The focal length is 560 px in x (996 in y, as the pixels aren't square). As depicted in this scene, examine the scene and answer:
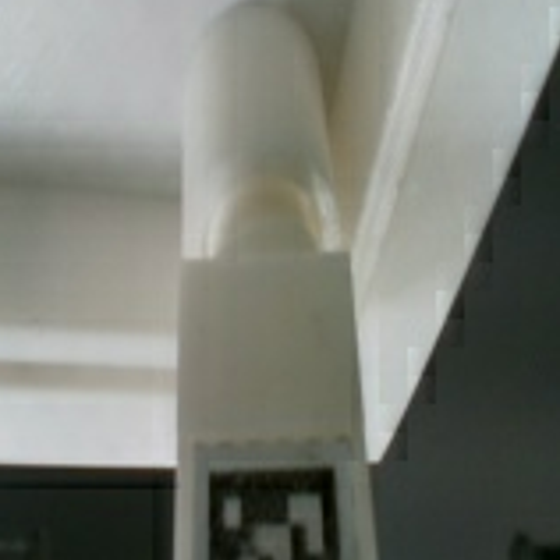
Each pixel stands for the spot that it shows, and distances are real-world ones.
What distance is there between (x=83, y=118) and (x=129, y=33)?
0.017 m

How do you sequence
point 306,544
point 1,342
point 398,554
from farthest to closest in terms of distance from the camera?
point 398,554, point 1,342, point 306,544

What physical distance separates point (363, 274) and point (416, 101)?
0.091 ft

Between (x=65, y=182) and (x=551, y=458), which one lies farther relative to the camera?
(x=551, y=458)

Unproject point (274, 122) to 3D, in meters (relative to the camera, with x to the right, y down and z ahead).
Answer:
(-0.001, -0.016, 0.104)

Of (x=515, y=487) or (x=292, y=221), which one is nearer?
(x=292, y=221)

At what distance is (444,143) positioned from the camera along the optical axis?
10.8cm

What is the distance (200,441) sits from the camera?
3.38 inches

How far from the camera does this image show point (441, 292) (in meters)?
0.129

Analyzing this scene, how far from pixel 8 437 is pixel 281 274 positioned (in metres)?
0.080

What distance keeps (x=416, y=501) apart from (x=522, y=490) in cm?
4.5

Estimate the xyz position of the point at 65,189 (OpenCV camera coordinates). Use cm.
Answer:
(-5.1, -1.2, 13.1)

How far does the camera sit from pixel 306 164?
0.341 feet

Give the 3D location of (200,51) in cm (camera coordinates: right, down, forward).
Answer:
(-1.7, -2.7, 11.7)

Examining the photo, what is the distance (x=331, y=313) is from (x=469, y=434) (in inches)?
5.64

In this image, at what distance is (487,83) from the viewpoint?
4.04 inches

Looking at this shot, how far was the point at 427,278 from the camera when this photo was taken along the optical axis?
12.6cm

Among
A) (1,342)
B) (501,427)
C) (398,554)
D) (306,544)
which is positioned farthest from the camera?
(398,554)

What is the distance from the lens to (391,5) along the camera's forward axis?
102mm

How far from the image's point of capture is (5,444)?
133mm

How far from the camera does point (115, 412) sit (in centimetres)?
13.4

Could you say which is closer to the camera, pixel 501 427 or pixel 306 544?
pixel 306 544

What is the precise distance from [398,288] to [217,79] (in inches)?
1.90
